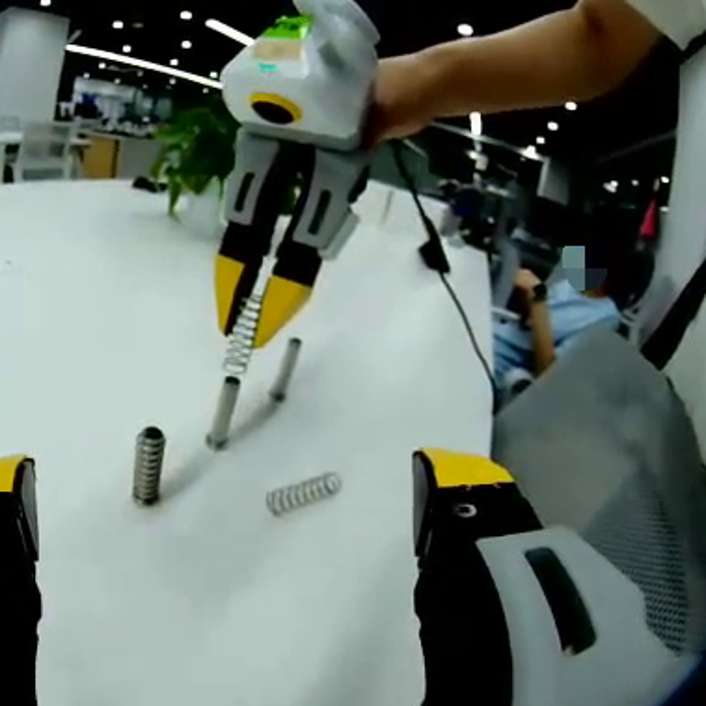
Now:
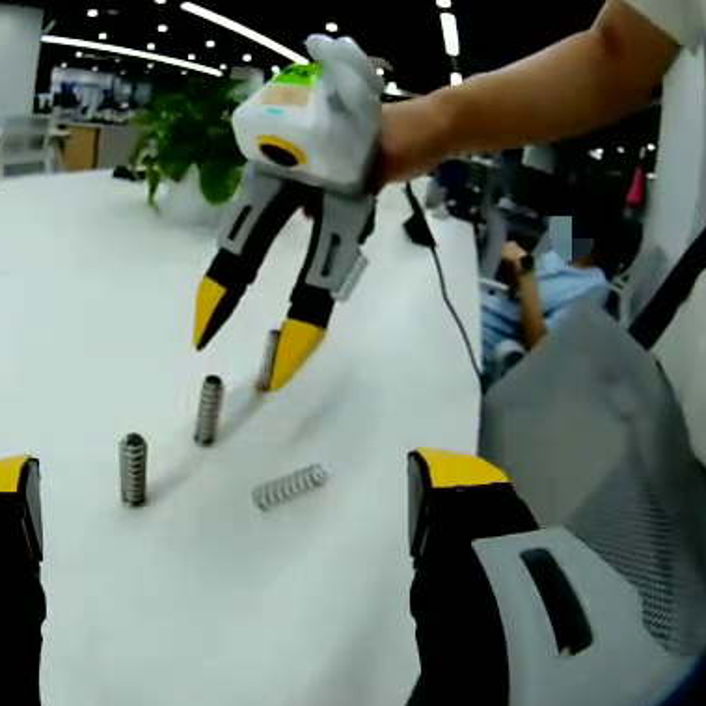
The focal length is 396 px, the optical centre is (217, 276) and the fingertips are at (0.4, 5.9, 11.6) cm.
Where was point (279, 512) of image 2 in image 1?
[291, 518]
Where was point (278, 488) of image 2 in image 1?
[292, 494]
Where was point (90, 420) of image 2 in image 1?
[100, 421]
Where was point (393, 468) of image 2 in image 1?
[401, 476]
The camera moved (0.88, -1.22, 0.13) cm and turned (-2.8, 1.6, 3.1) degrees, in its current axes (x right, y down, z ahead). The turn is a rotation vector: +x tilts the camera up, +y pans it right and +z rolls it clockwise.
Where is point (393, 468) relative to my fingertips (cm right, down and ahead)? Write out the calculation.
In image 1: (401, 476)
Lens distortion: too large to triangulate
Depth by eye ≈ 26.0 cm
Right of the camera ≈ 13.7 cm
Down from the camera ≈ 14.9 cm
From the fingertips = (right, down, depth) - fingertips = (13.7, 14.9, 26.0) - (0.4, 5.9, 11.6) = (13.3, 9.0, 14.4) cm
Would closing now pinch that exact spot? no
